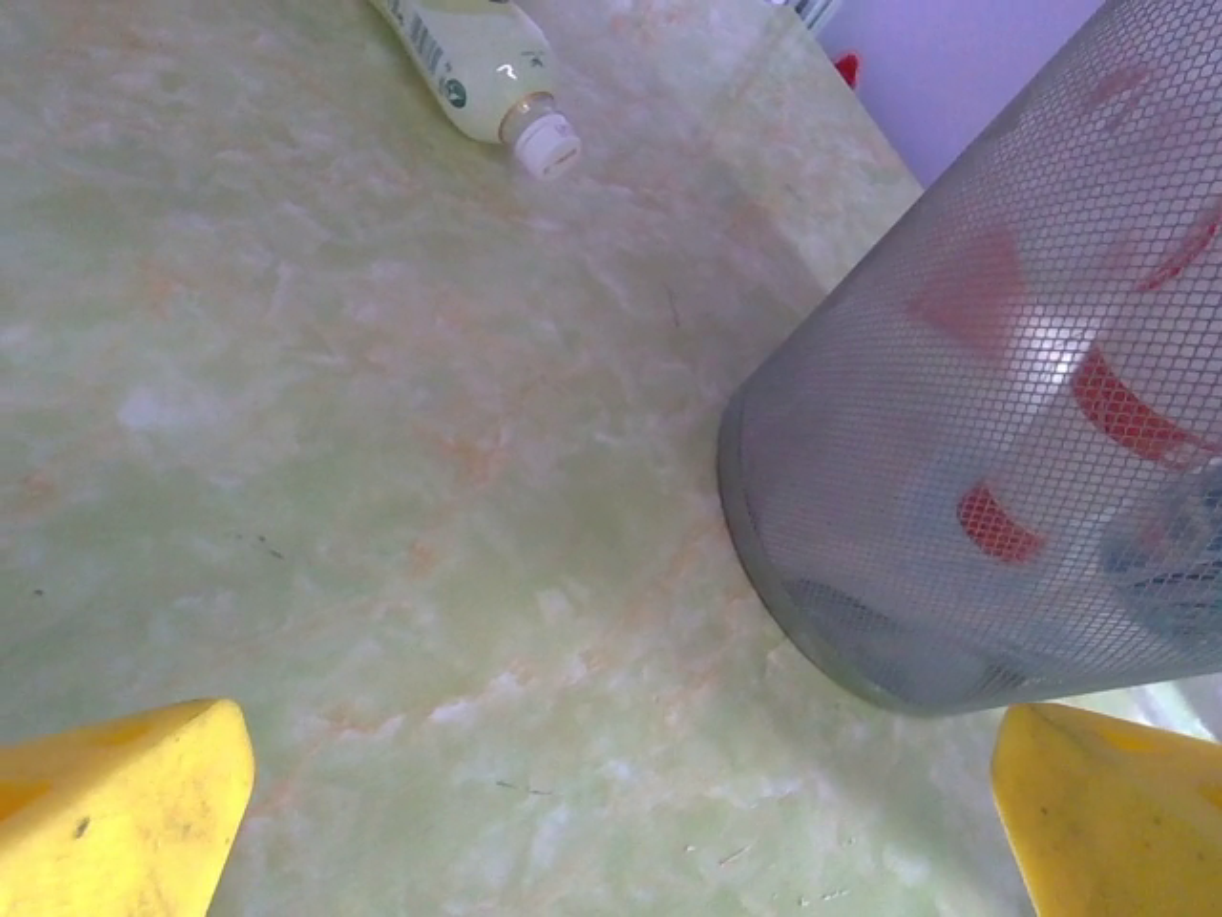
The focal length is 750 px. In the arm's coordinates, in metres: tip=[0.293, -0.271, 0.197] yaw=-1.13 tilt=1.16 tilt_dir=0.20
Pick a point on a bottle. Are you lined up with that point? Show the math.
Bottle: pixel (482, 56)
Going straight down, the gripper lands at: (344, 841)
Error right in the picture ≈ -0.017 m (measured parallel to the ground, though from here the point appears right of the landing spot)
Error up in the picture ≈ 0.329 m
Picture right, in the arm's axes = (cos(yaw), sin(yaw)) = (cos(-1.13), sin(-1.13)) = (0.427, -0.904)
Picture up, in the arm's axes = (-sin(yaw), cos(yaw)) = (0.904, 0.427)
Move = error right × picture right + error up × picture up = -0.017 × (0.427, -0.904) + 0.329 × (0.904, 0.427) = (0.290, 0.156) m
New position = tip + move = (0.293, -0.271) + (0.290, 0.156) = (0.583, -0.115) m
Distance to move = √(0.290² + 0.156²) = 0.329 m
Lined up (within 0.02 m)? 0.329 ≥ 0.02, so no
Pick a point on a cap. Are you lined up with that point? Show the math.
Cap: pixel (548, 144)
Going straight down, the gripper lands at: (344, 841)
Error right in the picture ≈ 0.026 m
Error up in the picture ≈ 0.307 m
Picture right, in the arm's axes = (cos(yaw), sin(yaw)) = (cos(-1.13), sin(-1.13)) = (0.427, -0.904)
Picture up, in the arm's axes = (-sin(yaw), cos(yaw)) = (0.904, 0.427)
Move = error right × picture right + error up × picture up = 0.026 × (0.427, -0.904) + 0.307 × (0.904, 0.427) = (0.289, 0.108) m
New position = tip + move = (0.293, -0.271) + (0.289, 0.108) = (0.582, -0.163) m
Distance to move = √(0.289² + 0.108²) = 0.309 m
Lined up (within 0.02 m)? 0.309 ≥ 0.02, so no
